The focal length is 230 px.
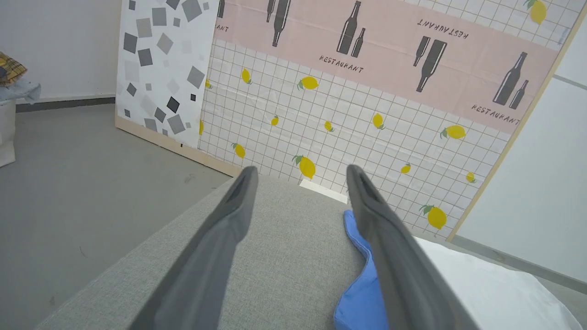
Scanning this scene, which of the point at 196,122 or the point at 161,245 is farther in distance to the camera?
the point at 196,122

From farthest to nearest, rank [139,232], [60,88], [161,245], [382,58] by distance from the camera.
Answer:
[60,88] → [382,58] → [139,232] → [161,245]

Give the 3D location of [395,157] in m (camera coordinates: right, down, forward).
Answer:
(0.428, 0.005, 0.931)

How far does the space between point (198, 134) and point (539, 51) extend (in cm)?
142.5

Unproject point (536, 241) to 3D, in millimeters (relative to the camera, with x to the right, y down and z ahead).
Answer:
(1194, 417, 1029)

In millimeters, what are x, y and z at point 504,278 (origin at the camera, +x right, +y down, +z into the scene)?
(396, 229, 397)

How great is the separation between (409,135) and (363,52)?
372mm

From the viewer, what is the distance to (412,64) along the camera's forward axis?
82.1 cm

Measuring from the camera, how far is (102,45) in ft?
4.655

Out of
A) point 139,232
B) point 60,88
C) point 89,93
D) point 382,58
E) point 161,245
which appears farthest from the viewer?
point 89,93

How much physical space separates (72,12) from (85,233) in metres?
1.348

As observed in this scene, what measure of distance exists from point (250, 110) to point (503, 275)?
0.981m

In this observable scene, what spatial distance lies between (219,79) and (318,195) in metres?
0.784

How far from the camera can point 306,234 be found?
1.238ft

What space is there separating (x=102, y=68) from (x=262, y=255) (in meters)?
1.847

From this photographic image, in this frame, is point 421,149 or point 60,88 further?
point 60,88

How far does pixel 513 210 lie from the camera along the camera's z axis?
1020 mm

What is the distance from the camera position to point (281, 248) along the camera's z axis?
13.13 inches

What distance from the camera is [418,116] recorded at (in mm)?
866

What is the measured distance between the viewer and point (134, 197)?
2.962ft

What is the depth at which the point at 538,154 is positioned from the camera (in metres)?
0.929

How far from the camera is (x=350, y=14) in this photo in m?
0.825

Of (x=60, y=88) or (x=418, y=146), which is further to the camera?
(x=60, y=88)
